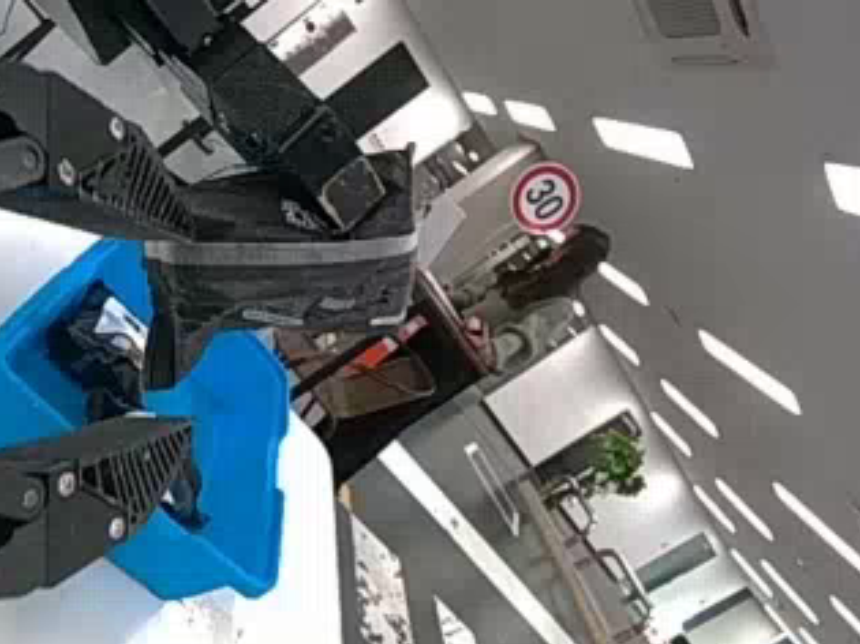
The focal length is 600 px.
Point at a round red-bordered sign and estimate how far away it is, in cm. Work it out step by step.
Pixel: (547, 189)
Opposite edges: (511, 199), (580, 199)
Span in pixels = 580 - 511 = 69 px
Real span: about 40.6 cm
Depth = focal length * real span / span in pixels = 600 * 40.6 / 69 = 353.0 cm
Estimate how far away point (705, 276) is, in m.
4.342
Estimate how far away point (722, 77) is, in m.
2.930
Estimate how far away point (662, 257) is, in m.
4.806
